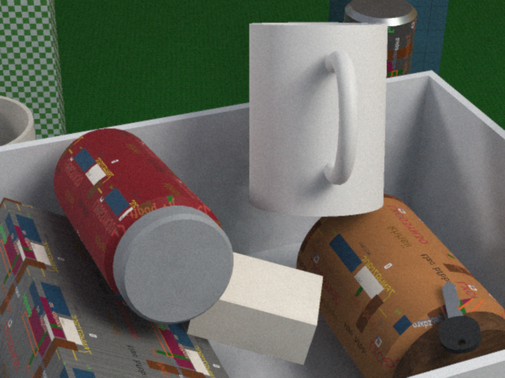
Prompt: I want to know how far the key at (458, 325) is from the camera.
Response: 20.2 in.

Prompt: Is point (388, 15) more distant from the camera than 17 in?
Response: Yes.

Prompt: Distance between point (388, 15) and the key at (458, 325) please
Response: 11.3 in.

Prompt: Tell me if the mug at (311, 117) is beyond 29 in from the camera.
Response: No.

